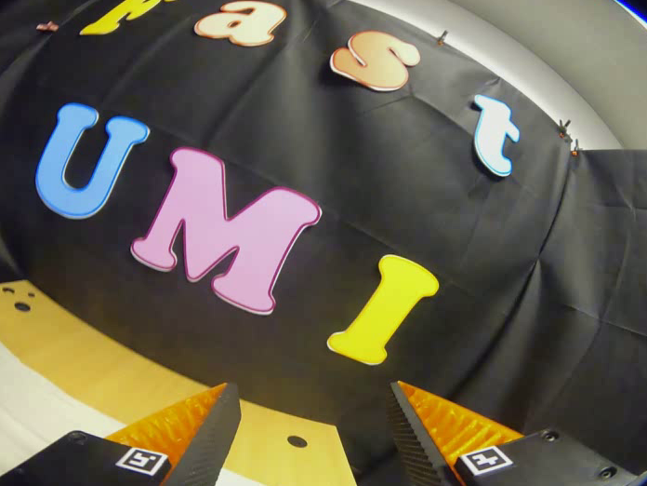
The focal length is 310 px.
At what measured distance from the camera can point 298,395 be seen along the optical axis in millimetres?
719

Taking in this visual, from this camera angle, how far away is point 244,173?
62.0 cm

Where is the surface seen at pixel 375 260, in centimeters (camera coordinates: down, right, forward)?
(4.3, 11.5, 65.4)

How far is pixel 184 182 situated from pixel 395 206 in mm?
470

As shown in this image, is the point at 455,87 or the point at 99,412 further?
the point at 455,87

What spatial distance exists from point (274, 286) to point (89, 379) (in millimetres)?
543

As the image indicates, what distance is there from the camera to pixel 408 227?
2.102 ft

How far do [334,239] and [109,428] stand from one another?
0.671 m

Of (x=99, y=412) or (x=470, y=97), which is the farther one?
(x=470, y=97)

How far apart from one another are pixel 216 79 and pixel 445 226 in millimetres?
673

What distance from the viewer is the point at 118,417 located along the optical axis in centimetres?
40.9

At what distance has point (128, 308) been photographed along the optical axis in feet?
2.111

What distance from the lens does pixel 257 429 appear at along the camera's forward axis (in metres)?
0.598

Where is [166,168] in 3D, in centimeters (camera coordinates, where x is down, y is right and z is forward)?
(-20.2, -36.0, 60.5)

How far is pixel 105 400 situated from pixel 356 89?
38.44 inches

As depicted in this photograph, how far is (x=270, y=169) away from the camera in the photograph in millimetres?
616

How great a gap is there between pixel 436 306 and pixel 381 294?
0.152 meters

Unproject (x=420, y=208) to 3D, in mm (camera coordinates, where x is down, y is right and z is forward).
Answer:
(-89, 216, 635)

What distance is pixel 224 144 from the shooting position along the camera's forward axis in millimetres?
615

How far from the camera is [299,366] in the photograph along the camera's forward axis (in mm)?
698
